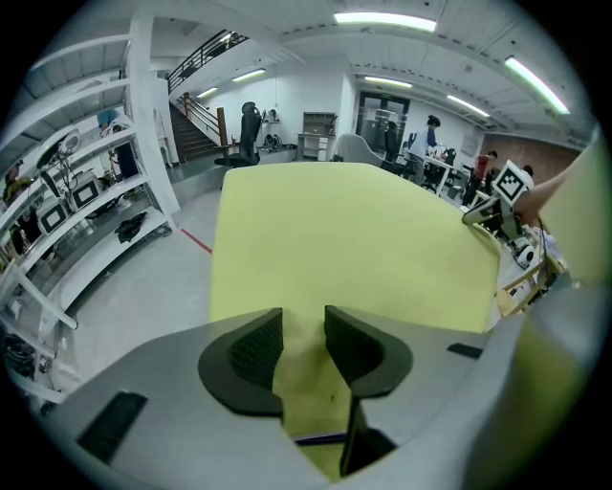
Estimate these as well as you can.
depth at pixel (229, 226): 0.18 metres
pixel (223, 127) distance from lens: 2.98 metres
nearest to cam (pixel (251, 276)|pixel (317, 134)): Pixel (251, 276)
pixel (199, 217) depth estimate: 1.37 metres
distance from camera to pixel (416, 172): 2.02 metres
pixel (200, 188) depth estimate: 1.78 metres
